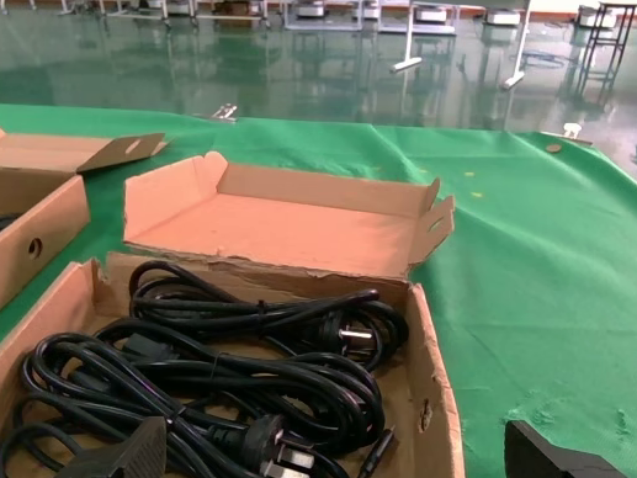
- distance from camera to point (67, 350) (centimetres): 28.1
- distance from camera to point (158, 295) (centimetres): 35.1
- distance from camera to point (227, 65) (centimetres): 365.5
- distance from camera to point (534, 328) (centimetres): 35.1
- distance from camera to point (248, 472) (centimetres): 22.8
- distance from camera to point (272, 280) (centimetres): 34.4
